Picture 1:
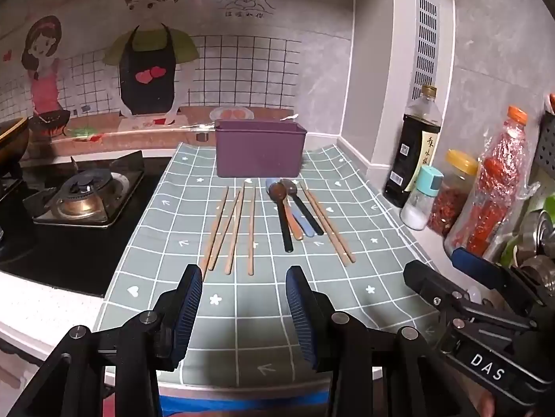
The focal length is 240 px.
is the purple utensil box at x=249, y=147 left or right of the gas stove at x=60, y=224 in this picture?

right

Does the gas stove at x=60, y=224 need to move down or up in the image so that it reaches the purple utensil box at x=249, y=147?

up

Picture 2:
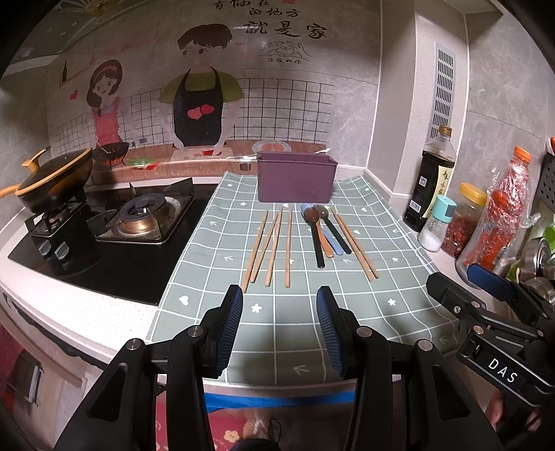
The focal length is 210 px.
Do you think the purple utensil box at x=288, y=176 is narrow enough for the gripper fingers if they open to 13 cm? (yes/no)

no

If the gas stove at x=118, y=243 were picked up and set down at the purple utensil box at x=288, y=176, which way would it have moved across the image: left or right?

right

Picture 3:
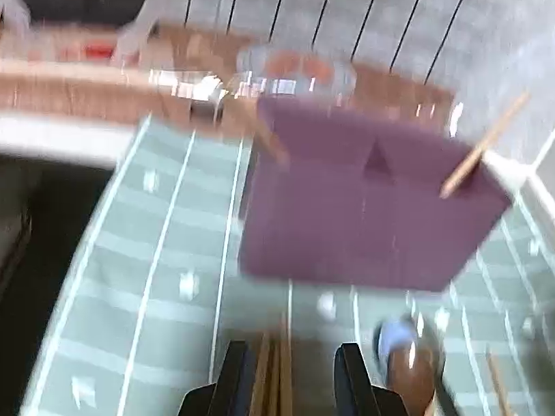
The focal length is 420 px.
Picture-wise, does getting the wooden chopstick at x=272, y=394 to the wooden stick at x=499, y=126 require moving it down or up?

up

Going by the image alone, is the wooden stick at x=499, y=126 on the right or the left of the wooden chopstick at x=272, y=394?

right

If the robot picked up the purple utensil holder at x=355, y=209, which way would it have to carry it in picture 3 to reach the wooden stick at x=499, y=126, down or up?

up

